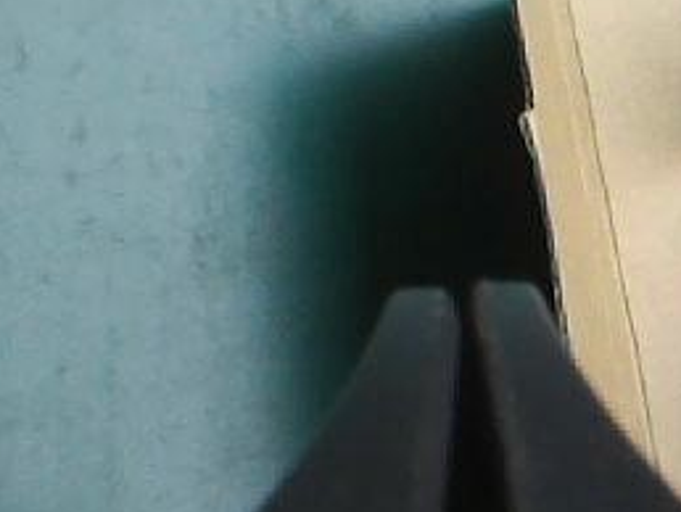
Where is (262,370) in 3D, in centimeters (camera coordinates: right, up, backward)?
(-1.7, -2.4, -29.6)

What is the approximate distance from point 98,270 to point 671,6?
0.176m

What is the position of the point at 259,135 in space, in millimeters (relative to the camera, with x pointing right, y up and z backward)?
(-19, 28, -310)

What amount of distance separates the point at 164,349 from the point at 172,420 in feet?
0.048

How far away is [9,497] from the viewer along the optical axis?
0.270 meters

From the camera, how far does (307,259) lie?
307mm

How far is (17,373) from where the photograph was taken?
276 mm

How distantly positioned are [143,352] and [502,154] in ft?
0.349

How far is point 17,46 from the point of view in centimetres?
29.2

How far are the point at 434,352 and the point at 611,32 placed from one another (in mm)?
261

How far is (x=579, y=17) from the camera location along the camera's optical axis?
34.4 centimetres

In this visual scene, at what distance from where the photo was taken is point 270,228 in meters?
0.305

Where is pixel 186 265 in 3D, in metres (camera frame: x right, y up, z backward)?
(-0.034, -0.002, -0.295)

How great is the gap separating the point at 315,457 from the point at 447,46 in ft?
0.845

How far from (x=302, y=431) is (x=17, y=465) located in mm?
59

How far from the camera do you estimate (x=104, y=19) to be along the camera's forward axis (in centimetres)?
30.3

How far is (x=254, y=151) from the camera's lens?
1.012ft

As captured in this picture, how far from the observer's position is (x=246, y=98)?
311mm
